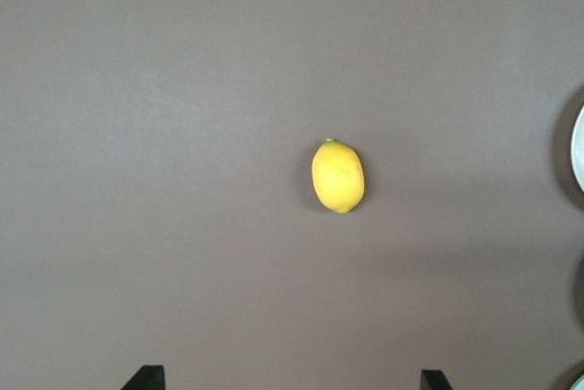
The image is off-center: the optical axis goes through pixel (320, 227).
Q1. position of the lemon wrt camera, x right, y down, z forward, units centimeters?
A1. (2.0, -6.2, 51.0)

